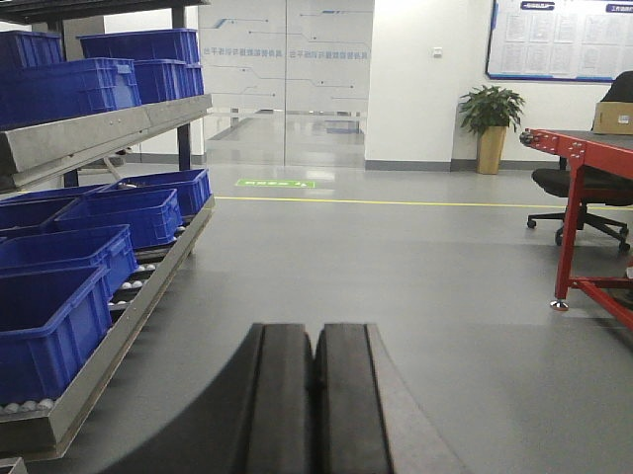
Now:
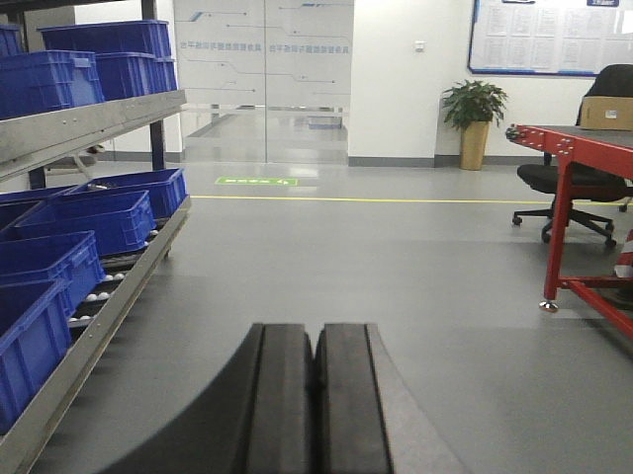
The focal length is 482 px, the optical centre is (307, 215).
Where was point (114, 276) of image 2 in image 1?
[146, 266]
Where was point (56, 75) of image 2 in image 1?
[102, 80]
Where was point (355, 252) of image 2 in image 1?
[371, 252]
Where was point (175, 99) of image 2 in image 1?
[202, 103]
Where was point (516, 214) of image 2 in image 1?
[531, 218]
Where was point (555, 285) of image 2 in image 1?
[565, 285]
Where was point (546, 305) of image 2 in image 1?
[557, 304]
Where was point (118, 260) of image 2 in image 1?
[149, 252]
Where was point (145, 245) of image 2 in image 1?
[174, 240]
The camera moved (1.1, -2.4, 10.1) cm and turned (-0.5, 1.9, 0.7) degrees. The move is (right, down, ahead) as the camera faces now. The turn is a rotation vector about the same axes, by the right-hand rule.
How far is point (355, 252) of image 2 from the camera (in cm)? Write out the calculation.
Match in image 1: (371, 252)
Lens distortion: small
With the camera's turn undone = (371, 252) rotated by (0.5, -1.9, -0.7) degrees = (355, 247)
Disparity in y = 247 − 252 = -5 px, too small to triangulate
Estimated depth ≈ 280.0 cm
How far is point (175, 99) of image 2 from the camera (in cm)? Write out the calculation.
Match in image 1: (202, 103)
Lens distortion: small
With the camera's turn undone = (202, 103) rotated by (0.5, -1.9, -0.7) degrees = (183, 99)
Disparity in x = 183 − 175 = 8 px, too small to triangulate
Estimated depth ≈ 221.6 cm
